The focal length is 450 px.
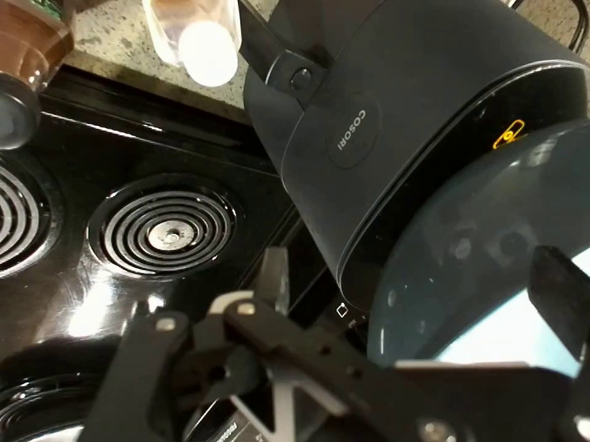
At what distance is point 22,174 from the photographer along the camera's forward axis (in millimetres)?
468

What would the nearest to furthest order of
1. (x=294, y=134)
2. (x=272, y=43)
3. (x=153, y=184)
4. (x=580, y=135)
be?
(x=580, y=135) < (x=272, y=43) < (x=294, y=134) < (x=153, y=184)

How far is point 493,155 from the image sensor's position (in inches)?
9.45

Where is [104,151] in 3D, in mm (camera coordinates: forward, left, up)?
(477, 194, 71)

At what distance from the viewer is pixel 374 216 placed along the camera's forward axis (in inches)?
11.43

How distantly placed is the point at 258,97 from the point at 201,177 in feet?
0.414

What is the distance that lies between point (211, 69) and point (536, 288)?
0.212 meters

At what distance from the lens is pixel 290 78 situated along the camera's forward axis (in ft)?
1.158

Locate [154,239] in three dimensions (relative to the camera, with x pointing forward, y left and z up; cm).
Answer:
(57.7, 17.4, -2.3)

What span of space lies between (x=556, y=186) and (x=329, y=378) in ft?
0.515

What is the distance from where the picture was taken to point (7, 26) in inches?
11.44

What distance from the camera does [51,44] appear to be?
31.3 cm

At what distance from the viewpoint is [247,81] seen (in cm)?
47.8

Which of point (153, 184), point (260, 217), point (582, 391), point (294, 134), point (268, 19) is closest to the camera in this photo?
point (582, 391)

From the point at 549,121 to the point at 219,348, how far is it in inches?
10.36

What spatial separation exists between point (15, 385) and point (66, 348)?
4.68 inches

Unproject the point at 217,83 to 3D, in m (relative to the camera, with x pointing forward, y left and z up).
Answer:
(0.275, 0.046, 0.083)

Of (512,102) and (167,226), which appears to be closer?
(512,102)

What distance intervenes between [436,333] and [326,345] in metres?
0.128

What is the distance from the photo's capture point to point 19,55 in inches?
11.23

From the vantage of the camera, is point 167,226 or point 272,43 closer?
point 272,43

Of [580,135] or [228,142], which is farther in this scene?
[228,142]

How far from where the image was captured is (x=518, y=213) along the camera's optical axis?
0.639ft
